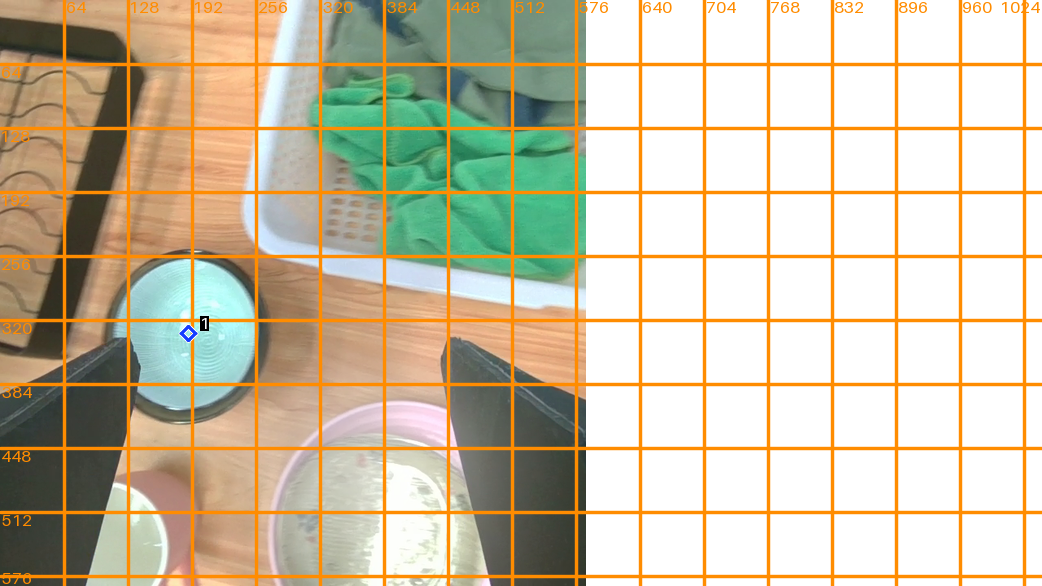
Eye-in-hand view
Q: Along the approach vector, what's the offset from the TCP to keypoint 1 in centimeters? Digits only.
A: 15.9
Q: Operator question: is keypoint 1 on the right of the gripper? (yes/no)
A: no
